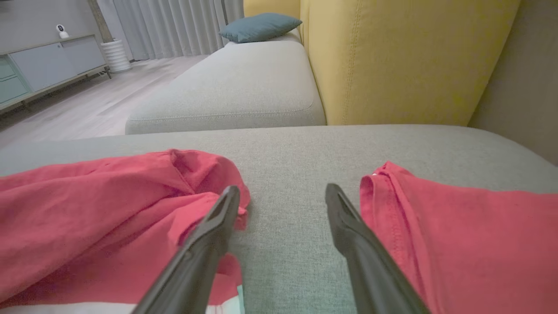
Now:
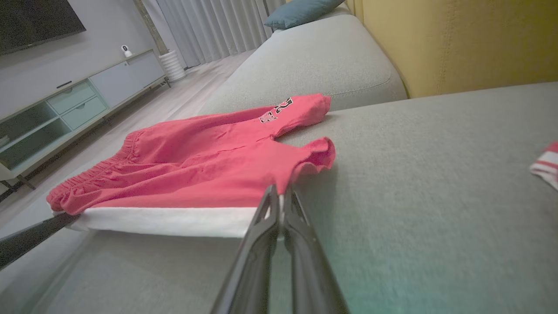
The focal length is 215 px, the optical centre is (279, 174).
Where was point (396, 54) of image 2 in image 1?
[321, 86]
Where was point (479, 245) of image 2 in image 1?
[310, 234]
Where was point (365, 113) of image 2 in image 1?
[274, 133]
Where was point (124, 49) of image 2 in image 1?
[60, 30]
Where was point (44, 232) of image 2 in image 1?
out of view
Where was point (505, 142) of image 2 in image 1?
[356, 165]
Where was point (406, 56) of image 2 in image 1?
[326, 90]
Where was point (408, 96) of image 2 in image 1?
[325, 122]
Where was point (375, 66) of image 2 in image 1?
[302, 93]
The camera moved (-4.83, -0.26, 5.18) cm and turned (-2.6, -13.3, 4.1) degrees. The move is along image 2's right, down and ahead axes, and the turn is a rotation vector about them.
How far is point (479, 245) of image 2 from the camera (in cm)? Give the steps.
Match in image 1: (310, 234)
Lens distortion: too large to triangulate
Depth ≈ 12.5 cm
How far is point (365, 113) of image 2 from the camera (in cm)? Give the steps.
Match in image 1: (274, 133)
Lens distortion: small
Without the rotation = (274, 133) rotated by (2.6, 13.3, -4.1) degrees = (321, 120)
Disparity in x = 321 - 365 = -44 px
Pixels from centre = 321 - 279 = 42 px
Depth = (focal length × move right - pixels from centre × move ahead) / disparity = (215 × (-4.83) - 42 × 5.18) / (-44) = (-1038.45 - 217.56) / (-44) = -1256.01 / (-44) = 28.5 cm
